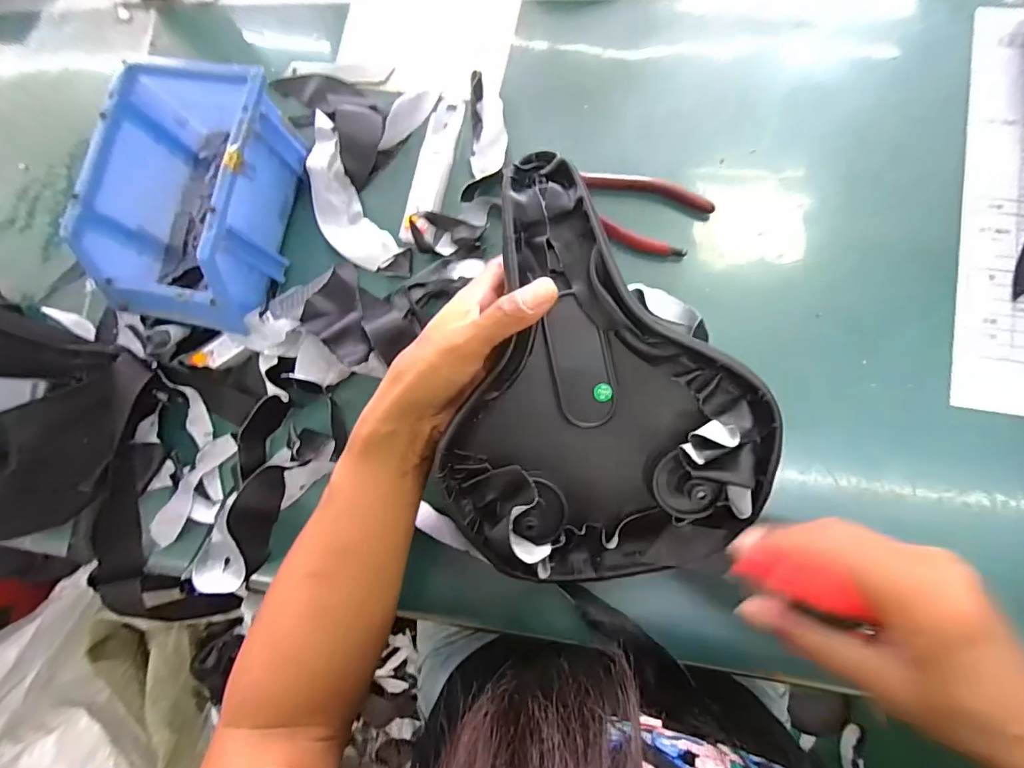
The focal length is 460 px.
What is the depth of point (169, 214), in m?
0.307
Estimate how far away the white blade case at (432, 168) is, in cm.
35.7
